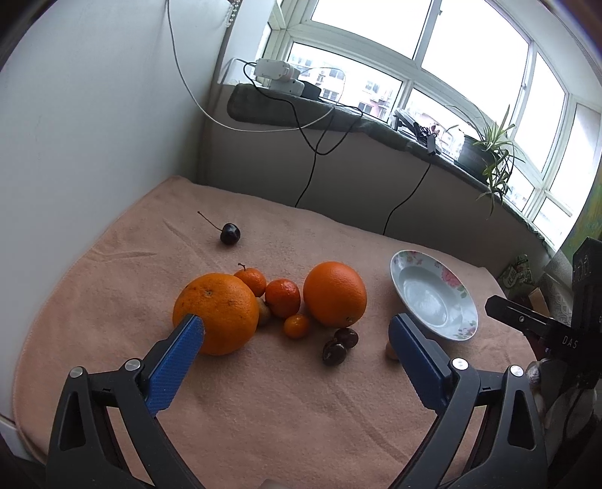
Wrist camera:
Turn the image upside down: which of the kumquat near (297, 320) or the lone stemmed cherry near (229, 233) would now appear higher?
the kumquat
Which of the lone stemmed cherry near (229, 233) or the kumquat near (297, 320) survives longer if the picture is cropped upward from its bottom?
the lone stemmed cherry
